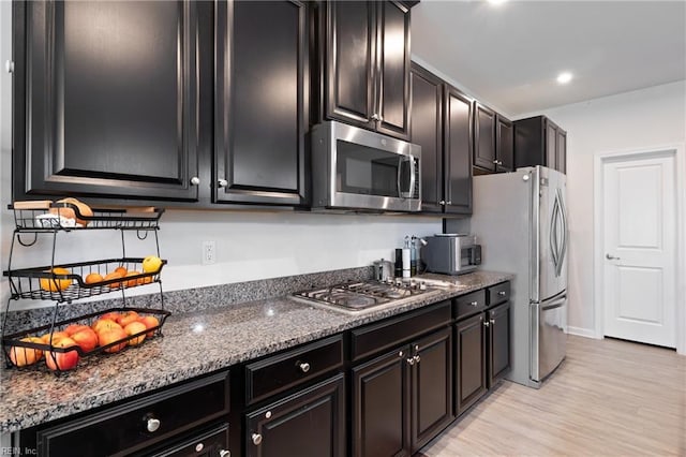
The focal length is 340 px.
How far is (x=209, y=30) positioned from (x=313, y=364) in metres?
1.34

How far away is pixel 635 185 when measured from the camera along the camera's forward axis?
3834 mm

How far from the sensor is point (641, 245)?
381 centimetres

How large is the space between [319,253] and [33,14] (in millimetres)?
1620

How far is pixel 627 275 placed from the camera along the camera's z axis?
12.8 feet

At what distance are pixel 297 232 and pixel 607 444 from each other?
2.25 m

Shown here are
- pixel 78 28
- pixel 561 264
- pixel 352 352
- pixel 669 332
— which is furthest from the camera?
pixel 669 332

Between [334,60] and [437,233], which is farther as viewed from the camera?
[437,233]

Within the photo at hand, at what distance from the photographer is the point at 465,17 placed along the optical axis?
2.40m

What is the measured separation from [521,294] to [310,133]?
2.20 meters

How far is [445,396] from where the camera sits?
81.4 inches

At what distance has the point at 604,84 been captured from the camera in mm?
3570

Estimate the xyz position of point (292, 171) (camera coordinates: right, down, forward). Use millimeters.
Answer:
(-238, -268, 1614)

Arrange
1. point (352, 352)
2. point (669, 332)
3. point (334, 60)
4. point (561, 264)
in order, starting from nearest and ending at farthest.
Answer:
point (352, 352), point (334, 60), point (561, 264), point (669, 332)

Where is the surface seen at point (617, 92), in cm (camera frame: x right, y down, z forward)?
(304, -150, 381)

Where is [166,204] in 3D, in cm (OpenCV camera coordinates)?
(-64, -9, 124)

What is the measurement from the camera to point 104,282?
1.00 meters

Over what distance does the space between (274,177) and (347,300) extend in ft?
2.40

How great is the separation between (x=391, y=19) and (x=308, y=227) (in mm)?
1379

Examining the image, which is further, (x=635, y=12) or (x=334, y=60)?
(x=635, y=12)

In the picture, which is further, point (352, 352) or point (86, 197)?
point (352, 352)

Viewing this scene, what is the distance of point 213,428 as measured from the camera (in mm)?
1025

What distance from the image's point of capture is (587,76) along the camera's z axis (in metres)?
3.38
